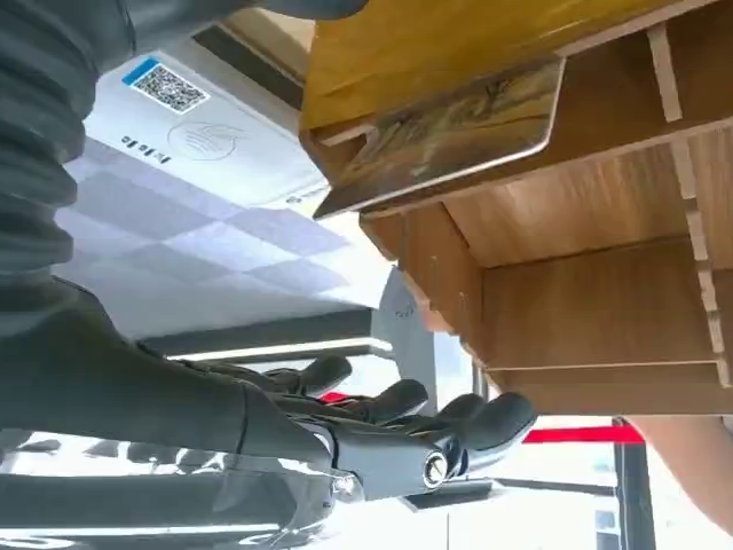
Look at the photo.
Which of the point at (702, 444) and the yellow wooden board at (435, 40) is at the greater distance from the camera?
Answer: the point at (702, 444)
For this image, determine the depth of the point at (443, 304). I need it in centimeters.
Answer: around 20.9 centimeters
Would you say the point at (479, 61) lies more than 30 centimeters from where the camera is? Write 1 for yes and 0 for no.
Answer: 0
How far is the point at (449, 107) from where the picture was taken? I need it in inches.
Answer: around 4.9 inches
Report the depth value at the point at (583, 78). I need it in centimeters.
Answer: around 14.0 centimeters
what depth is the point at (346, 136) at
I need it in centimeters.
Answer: around 15.0 centimeters
